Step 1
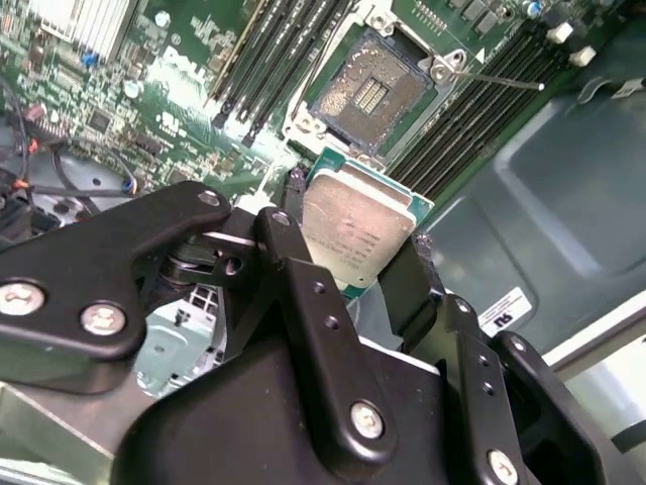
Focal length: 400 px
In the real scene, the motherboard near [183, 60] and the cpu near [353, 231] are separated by 16 cm, point to point.
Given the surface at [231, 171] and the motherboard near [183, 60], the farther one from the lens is the surface at [231, 171].
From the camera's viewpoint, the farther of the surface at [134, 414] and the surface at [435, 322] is the surface at [435, 322].
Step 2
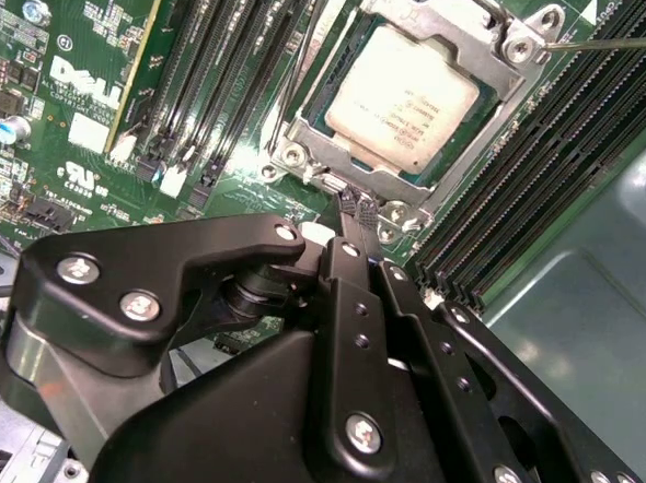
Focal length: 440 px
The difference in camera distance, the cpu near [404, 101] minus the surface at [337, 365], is 7 cm.
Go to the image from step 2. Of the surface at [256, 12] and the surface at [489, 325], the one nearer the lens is the surface at [256, 12].
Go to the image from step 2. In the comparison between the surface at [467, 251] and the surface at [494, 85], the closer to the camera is the surface at [494, 85].
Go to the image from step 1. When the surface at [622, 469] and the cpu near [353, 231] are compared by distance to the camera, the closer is the surface at [622, 469].
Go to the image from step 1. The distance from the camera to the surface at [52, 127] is 26 cm.
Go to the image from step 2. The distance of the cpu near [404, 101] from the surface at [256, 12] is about 6 cm.
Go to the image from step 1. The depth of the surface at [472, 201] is 26 cm.
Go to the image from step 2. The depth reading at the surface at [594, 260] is 17 cm.
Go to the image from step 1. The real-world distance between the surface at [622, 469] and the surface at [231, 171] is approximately 25 cm.
